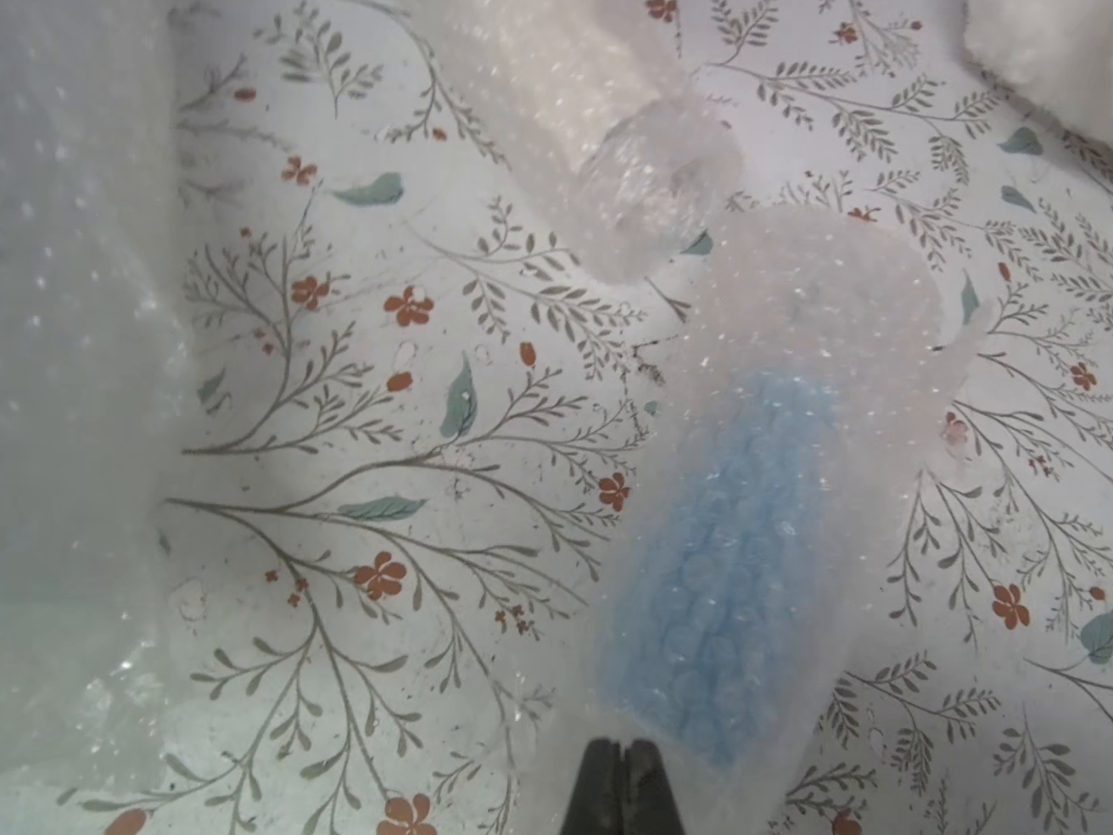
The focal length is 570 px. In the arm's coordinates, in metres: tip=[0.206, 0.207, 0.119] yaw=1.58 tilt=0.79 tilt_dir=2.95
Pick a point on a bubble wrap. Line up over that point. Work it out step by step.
Bubble wrap: at (626, 164)
Going straight down, the gripper lands at: (562, 708)
Error right in the picture ≈ 0.009 m
Error up in the picture ≈ 0.164 m
Picture right, in the arm's axes = (cos(yaw), sin(yaw)) = (cos(1.58), sin(1.58)) = (-0.009, 1.000)
Picture up, in the arm's axes = (-sin(yaw), cos(yaw)) = (-1.000, -0.009)
Move = error right · picture right + error up · picture up = 0.009 · (-0.009, 1.000) + 0.164 · (-1.000, -0.009) = (-0.164, 0.008) m
New position = tip + move = (0.206, 0.207) + (-0.164, 0.008) = (0.042, 0.215) m
Distance to move = √((-0.164)² + 0.008²) = 0.164 m
Lined up before the move (within 0.02 m)? 0.164 ≥ 0.02, so no
